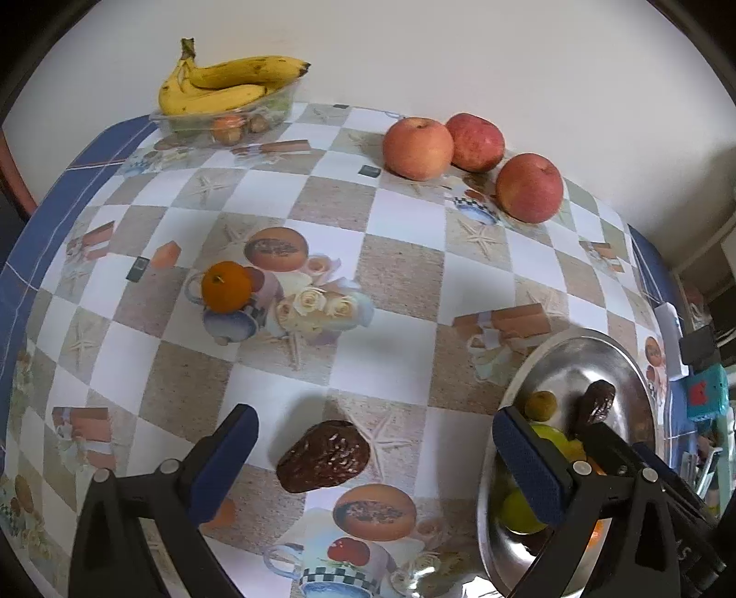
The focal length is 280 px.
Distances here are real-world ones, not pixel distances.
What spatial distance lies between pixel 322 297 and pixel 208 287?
0.083 m

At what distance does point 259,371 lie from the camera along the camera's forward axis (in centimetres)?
17.7

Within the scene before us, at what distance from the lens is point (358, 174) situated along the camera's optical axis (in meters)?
0.257

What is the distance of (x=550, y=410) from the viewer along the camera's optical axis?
0.175 metres

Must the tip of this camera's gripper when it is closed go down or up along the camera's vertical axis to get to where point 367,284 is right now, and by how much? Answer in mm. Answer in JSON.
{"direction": "up", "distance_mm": 64}

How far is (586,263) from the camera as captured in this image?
26.3 cm

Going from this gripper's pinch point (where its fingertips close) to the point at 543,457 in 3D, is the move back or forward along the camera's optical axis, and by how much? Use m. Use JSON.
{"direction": "back", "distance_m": 0.059}

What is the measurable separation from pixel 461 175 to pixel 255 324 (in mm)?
280

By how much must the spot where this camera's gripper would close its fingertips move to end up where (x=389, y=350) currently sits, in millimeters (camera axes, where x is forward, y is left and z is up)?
(65, -12, 16)

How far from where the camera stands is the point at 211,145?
10.28 inches

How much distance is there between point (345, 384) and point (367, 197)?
6.62 inches

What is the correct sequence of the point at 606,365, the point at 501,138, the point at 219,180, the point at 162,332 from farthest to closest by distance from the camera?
1. the point at 501,138
2. the point at 219,180
3. the point at 606,365
4. the point at 162,332

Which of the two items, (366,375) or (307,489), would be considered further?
(366,375)

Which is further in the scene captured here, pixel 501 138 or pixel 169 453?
pixel 501 138

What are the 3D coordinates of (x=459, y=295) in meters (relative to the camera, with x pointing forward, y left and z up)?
(0.216, -0.068, 0.023)

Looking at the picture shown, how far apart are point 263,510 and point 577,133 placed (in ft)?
1.873

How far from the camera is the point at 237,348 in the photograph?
180mm

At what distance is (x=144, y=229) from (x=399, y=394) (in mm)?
285

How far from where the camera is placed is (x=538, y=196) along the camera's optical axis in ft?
0.757

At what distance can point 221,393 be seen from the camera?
0.545ft

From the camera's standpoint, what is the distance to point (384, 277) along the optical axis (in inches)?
8.44

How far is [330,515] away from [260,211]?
0.244 meters

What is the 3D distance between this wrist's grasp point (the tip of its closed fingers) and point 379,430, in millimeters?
55

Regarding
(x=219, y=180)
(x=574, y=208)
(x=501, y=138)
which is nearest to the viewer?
(x=219, y=180)

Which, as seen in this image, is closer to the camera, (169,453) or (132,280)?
(169,453)

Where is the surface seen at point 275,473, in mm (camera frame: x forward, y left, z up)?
(152, 61, -94)

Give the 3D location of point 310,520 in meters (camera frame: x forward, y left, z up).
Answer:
(0.143, 0.039, -0.123)
